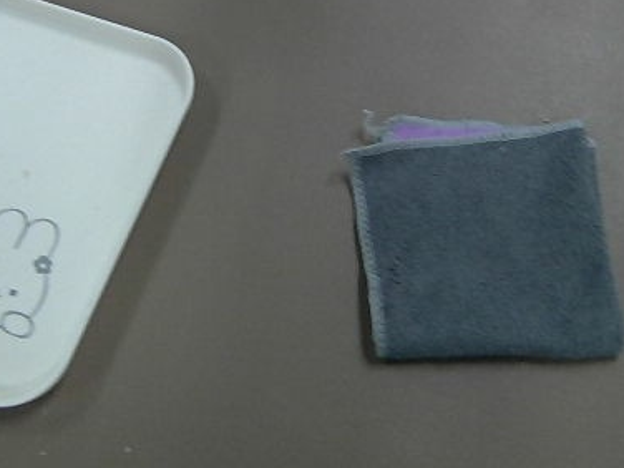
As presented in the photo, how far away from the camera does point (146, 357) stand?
39.2cm

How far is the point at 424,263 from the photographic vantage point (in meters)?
0.394

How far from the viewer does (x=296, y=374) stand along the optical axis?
0.388m

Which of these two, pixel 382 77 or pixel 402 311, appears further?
pixel 382 77

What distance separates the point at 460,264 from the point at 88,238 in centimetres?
19.7

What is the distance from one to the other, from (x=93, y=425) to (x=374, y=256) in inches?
6.41

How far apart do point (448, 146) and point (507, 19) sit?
0.319 ft

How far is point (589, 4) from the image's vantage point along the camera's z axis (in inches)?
17.78

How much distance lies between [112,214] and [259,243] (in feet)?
0.272

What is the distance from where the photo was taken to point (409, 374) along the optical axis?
38.7 cm

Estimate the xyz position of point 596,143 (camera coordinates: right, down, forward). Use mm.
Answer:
(155, -50, 424)

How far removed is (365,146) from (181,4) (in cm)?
15.2

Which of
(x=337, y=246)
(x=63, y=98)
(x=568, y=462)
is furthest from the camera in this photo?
(x=63, y=98)

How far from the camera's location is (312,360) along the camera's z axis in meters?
0.390

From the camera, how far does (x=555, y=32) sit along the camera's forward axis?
0.447 metres

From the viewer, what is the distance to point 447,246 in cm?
39.7

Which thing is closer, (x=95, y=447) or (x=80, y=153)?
(x=95, y=447)

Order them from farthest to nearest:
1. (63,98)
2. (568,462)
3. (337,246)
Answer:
1. (63,98)
2. (337,246)
3. (568,462)

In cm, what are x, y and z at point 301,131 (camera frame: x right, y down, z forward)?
(-0.6, -5.8, 43.0)

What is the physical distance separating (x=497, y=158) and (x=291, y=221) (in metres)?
0.114

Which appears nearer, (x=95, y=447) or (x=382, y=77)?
(x=95, y=447)

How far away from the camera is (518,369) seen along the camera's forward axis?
38.7 cm

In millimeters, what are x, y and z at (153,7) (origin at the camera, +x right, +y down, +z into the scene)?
(-97, -139, 459)
